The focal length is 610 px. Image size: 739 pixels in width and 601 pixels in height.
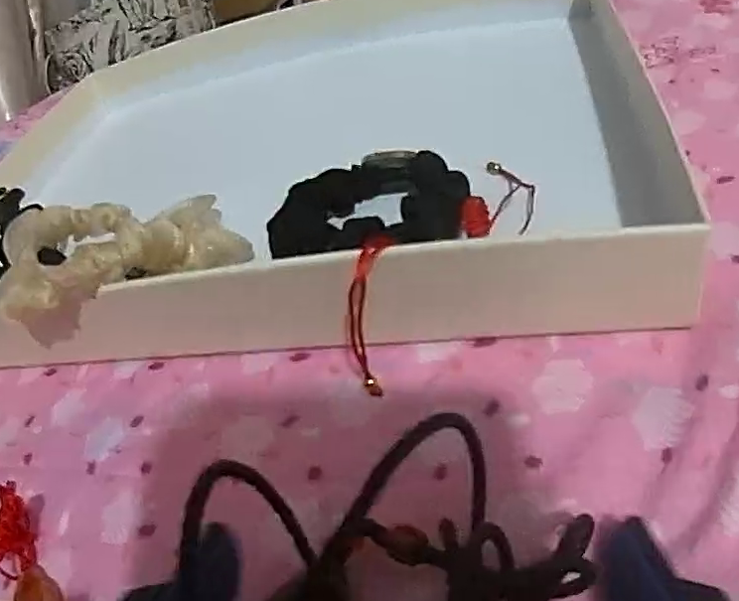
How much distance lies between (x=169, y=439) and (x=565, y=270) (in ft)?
0.375

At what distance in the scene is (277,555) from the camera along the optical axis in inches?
5.07

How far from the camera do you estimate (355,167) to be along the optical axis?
0.678 ft

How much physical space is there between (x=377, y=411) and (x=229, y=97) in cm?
24.7

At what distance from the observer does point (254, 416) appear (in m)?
0.162

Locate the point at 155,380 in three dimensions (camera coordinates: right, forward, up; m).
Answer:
(-0.067, 0.183, -0.024)

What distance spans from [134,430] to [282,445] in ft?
0.169

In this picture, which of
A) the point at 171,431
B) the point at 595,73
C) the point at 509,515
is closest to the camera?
the point at 509,515

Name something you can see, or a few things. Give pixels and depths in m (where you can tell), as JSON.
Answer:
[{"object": "black cord necklace", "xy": [409, 556]}, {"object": "white tray", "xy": [658, 179], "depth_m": 0.163}]

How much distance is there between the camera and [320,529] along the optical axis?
13.1 centimetres

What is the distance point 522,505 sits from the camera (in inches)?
4.79

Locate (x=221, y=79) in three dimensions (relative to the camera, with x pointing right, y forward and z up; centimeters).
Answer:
(-9.3, 35.9, 13.8)

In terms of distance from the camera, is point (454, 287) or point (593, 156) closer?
point (454, 287)

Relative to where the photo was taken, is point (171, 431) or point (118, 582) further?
point (171, 431)

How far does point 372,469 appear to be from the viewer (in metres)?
0.139

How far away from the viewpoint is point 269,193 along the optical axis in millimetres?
243

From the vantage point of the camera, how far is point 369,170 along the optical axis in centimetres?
20.4

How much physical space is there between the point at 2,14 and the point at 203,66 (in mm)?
430
